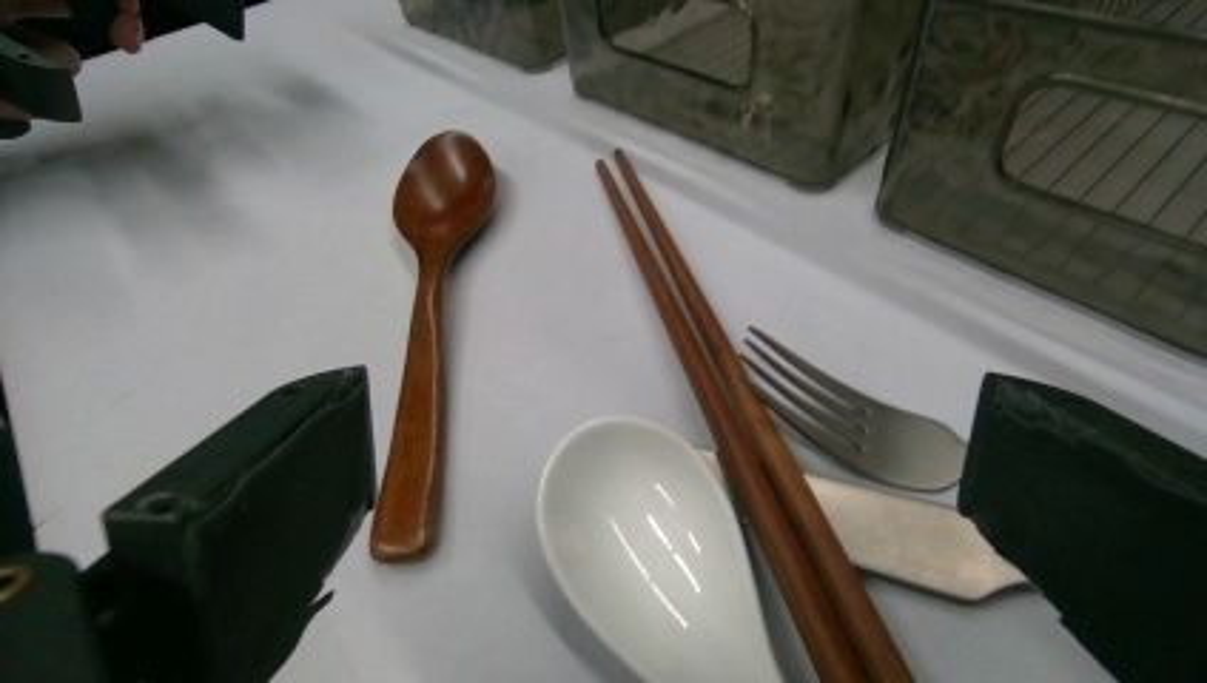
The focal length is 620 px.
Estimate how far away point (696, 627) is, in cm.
12.2
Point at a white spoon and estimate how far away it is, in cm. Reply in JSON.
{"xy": [641, 547], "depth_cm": 13.3}
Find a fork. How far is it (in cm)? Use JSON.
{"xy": [898, 448], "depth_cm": 15.6}
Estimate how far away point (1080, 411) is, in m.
0.07
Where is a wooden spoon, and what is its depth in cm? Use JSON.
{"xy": [445, 183], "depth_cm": 23.8}
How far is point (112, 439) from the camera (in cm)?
19.5
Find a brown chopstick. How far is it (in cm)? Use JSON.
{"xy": [809, 564], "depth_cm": 12.9}
